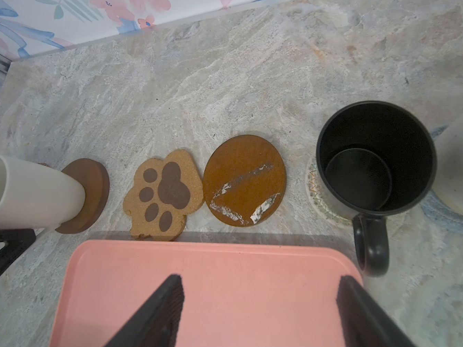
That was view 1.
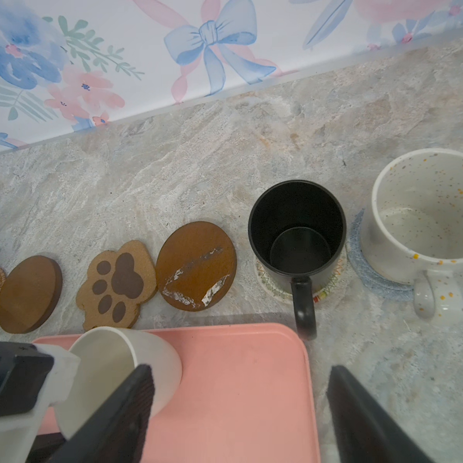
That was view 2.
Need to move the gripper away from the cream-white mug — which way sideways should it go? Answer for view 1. Right
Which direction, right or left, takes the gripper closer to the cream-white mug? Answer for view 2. Right
